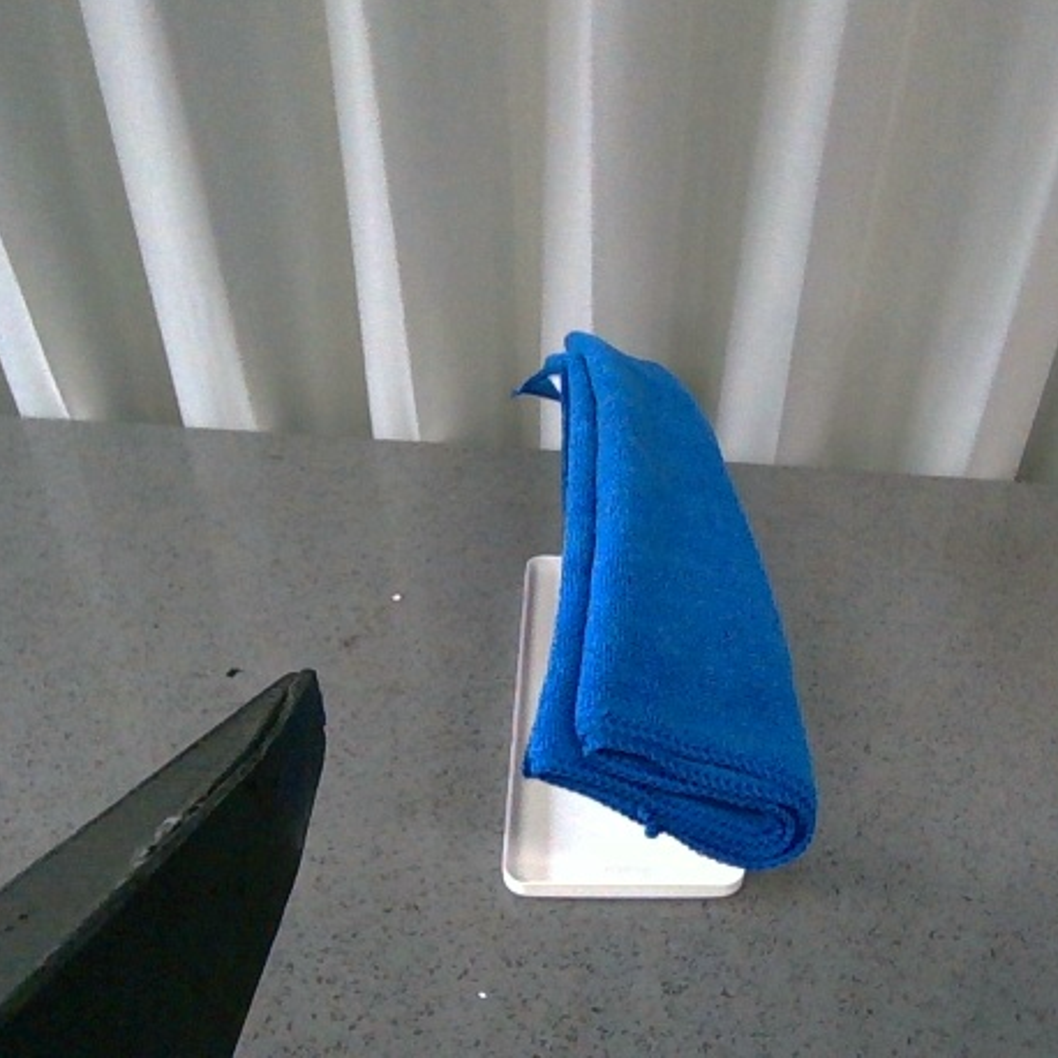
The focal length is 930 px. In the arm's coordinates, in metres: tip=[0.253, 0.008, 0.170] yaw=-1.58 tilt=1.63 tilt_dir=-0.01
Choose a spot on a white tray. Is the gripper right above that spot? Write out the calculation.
White tray: pixel (567, 848)
Spot straight below the gripper: below the image
Gap right in the image ~ -0.018 m
Gap up in the image ~ 0.224 m
Image right, in the arm's axes = (cos(yaw), sin(yaw)) = (cos(-1.58), sin(-1.58)) = (-0.009, -1.000)
Image up, in the arm's axes = (-sin(yaw), cos(yaw)) = (1.000, -0.009)
Move = gap right * image right + gap up * image up = -0.018 * (-0.009, -1.000) + 0.224 * (1.000, -0.009) = (0.224, 0.016) m
New position = tip + move = (0.253, 0.008) + (0.224, 0.016) = (0.477, 0.024) m
Distance to move = sqrt(0.224**2 + 0.016**2) = 0.225 m
Lined up (within 0.02 m)? 0.225 >= 0.02, so no
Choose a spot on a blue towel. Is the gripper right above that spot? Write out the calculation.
Blue towel: pixel (668, 710)
Spot straight below the gripper: below the image
Gap right in the image ~ 0.016 m
Gap up in the image ~ 0.161 m
Image right, in the arm's axes = (cos(yaw), sin(yaw)) = (cos(-1.58), sin(-1.58)) = (-0.009, -1.000)
Image up, in the arm's axes = (-sin(yaw), cos(yaw)) = (1.000, -0.009)
Move = gap right * image right + gap up * image up = 0.016 * (-0.009, -1.000) + 0.161 * (1.000, -0.009) = (0.161, -0.017) m
New position = tip + move = (0.253, 0.008) + (0.161, -0.017) = (0.414, -0.009) m
Distance to move = sqrt(0.161**2 + (-0.017)**2) = 0.162 m
Lined up (within 0.02 m)? 0.162 >= 0.02, so no
